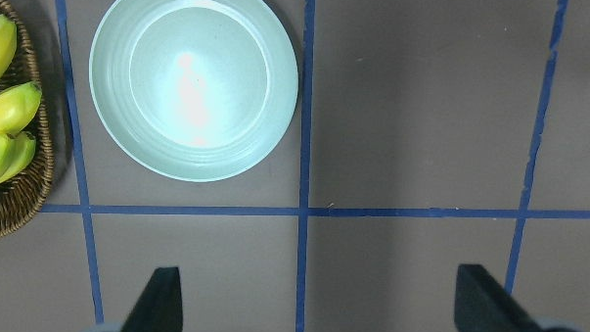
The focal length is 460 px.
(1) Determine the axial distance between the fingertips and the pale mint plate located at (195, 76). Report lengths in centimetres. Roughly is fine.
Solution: 31
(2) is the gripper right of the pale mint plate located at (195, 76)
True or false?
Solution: True.
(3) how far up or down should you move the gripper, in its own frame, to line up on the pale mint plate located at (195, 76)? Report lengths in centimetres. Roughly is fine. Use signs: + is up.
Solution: 6
